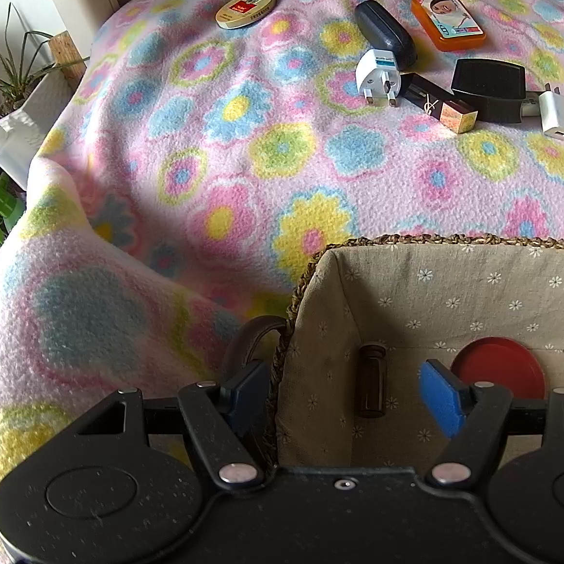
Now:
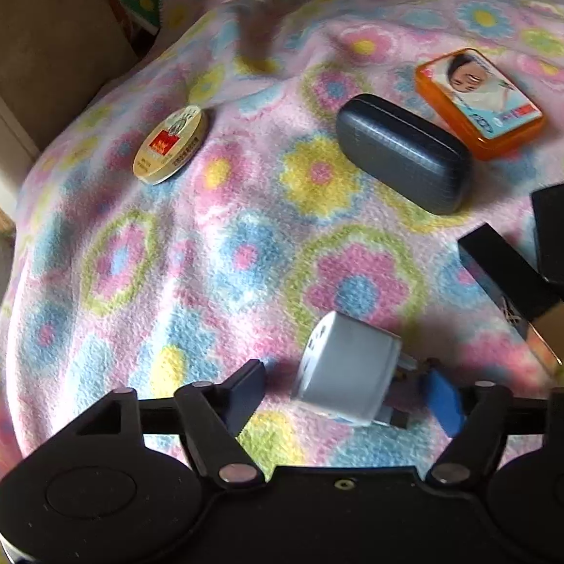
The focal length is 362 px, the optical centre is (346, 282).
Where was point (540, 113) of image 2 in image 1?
[482, 33]
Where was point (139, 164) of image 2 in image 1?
[221, 16]
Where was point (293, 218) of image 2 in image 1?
[324, 53]
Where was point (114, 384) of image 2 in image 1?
[192, 117]
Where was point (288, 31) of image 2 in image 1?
out of view
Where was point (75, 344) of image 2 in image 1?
[161, 102]
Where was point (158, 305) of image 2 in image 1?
[232, 83]
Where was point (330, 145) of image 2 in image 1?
[352, 26]
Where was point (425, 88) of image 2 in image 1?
[416, 9]
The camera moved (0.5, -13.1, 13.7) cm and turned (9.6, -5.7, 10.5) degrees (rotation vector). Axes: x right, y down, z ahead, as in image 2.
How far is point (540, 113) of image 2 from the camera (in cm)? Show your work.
Same point in image 1: (482, 33)
Lens distortion: too large to triangulate
Estimated depth ≈ 19.1 cm
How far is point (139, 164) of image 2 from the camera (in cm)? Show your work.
Same point in image 1: (221, 16)
Lens distortion: too large to triangulate
Estimated depth ≈ 24.7 cm
